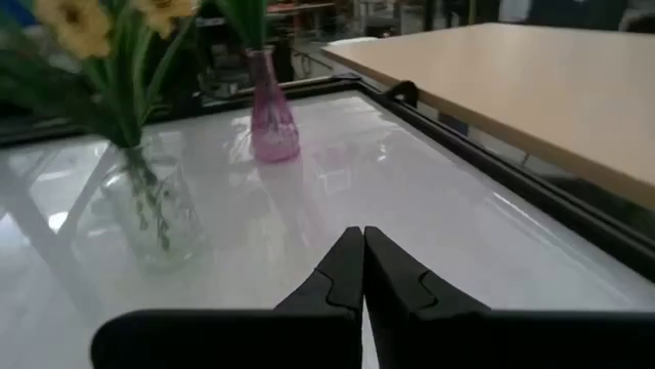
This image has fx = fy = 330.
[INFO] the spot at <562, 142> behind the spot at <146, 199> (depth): 12.6 centimeters
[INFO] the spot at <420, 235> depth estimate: 31.6 centimeters
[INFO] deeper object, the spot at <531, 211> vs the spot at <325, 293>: The spot at <531, 211>
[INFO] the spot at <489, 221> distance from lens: 32.3 centimeters
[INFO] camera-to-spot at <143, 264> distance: 30.8 centimeters
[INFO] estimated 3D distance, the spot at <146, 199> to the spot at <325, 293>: 25.4 centimeters
